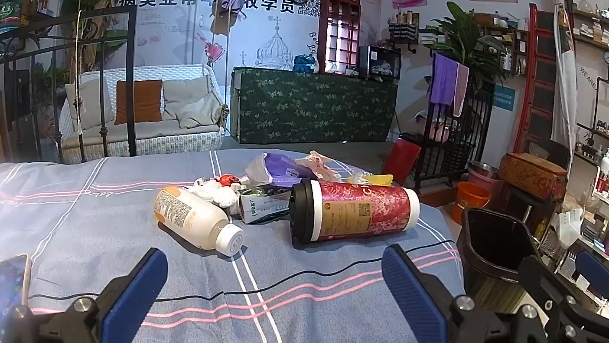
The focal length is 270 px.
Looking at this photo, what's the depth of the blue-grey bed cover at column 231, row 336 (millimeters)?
196
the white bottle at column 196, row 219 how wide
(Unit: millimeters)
59
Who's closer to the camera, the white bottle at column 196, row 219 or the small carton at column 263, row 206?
white bottle
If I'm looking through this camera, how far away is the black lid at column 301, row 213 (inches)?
12.6
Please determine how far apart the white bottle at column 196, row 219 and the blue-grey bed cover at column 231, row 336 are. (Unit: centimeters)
15.9
